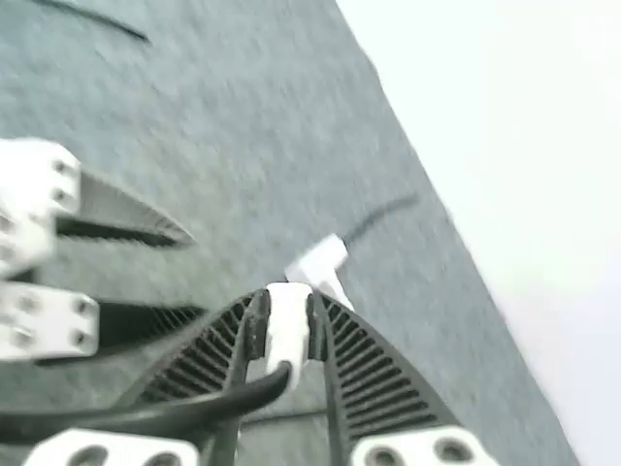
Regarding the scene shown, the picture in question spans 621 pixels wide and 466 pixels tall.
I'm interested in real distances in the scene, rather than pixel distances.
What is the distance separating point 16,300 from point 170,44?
30.1 centimetres

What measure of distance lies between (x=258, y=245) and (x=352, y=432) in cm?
27.5

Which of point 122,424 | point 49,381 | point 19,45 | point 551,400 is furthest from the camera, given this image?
point 551,400

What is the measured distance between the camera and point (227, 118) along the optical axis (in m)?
0.372

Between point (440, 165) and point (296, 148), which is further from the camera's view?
point (440, 165)

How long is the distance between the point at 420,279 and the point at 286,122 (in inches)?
7.72

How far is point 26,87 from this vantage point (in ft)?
0.971

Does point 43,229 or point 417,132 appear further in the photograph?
point 417,132

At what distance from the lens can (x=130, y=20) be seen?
35.4cm

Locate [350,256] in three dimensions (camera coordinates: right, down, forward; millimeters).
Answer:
(27, 20, 391)

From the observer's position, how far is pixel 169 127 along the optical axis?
0.341 metres

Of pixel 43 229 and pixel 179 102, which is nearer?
pixel 43 229

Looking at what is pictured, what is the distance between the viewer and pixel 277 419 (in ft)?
1.013

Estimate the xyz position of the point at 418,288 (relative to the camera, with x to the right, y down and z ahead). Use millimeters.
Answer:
(95, 53, 421)

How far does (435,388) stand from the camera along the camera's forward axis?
39.1 centimetres

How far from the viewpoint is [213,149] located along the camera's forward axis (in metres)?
0.355

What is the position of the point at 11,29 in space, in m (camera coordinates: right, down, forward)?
(-0.216, -0.143, 0.303)

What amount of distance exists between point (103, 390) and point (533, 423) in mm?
396

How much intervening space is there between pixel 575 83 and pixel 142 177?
348mm

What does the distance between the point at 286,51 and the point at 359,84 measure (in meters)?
0.087

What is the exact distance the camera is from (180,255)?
0.313 metres

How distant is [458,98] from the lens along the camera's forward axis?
1.419ft

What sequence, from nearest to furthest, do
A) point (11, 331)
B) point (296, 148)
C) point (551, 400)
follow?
point (11, 331) → point (296, 148) → point (551, 400)
